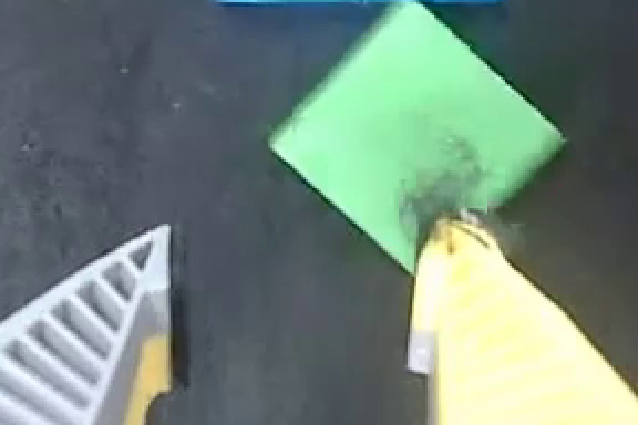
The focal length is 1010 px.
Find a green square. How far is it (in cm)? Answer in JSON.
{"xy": [413, 133], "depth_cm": 17.1}
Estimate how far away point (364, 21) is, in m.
0.175
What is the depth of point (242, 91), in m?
0.178
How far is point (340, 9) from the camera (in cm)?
17.5
